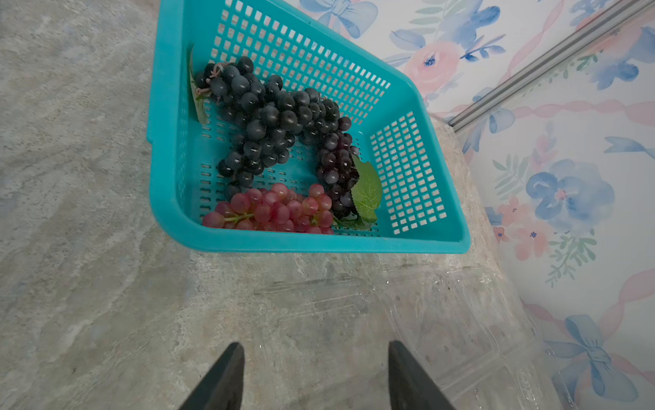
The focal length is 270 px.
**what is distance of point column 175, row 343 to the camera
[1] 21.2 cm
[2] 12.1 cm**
1

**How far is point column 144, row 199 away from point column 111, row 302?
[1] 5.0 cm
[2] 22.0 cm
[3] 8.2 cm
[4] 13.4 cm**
3

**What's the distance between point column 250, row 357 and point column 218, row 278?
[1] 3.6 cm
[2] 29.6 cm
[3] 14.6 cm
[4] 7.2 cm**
4

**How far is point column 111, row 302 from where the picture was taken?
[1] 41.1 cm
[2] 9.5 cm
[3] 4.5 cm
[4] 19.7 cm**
4

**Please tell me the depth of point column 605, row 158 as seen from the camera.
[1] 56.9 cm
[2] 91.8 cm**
1

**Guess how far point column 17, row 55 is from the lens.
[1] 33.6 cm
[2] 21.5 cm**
2

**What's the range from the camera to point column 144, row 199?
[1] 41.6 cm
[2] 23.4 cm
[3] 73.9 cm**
2

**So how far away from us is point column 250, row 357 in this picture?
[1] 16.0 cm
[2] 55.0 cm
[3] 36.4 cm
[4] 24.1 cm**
4

